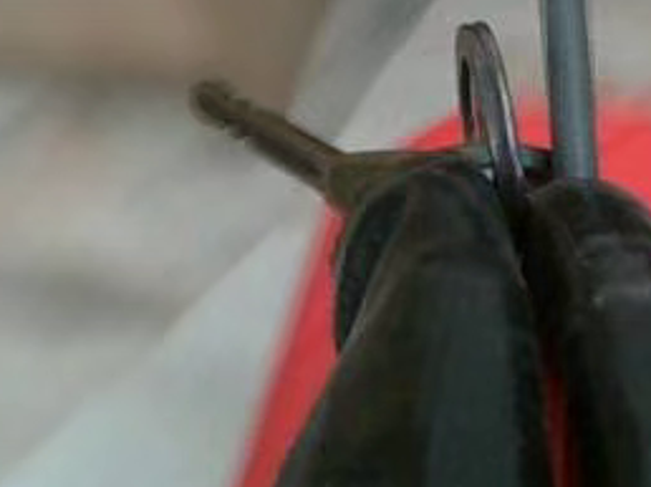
### The keys at [566, 26] is how far from the camera, in inches?
The keys at [566, 26] lies at roughly 4.4 in from the camera.

### The surface at [147, 36] is how far from the camera, in inches?
The surface at [147, 36] lies at roughly 33.2 in from the camera.

### The surface at [351, 218] is how far from the camera, in inches?
The surface at [351, 218] lies at roughly 3.5 in from the camera.

### The surface at [478, 162] is how far from the camera, in inches?
The surface at [478, 162] lies at roughly 3.7 in from the camera.

### The surface at [468, 329] is how far from the camera, in inches?
The surface at [468, 329] lies at roughly 2.6 in from the camera.

### The surface at [39, 336] is how far from the camera, in inches?
The surface at [39, 336] lies at roughly 33.9 in from the camera.

### Out of the surface at [187, 324] and the surface at [634, 261], which one is the farther away?
Measured from the camera, the farther of the surface at [187, 324] and the surface at [634, 261] is the surface at [187, 324].

### How far is it from the keys at [566, 26] over to the surface at [468, 329], in inches?
A string stretched from the keys at [566, 26] to the surface at [468, 329] would measure 2.3 in.

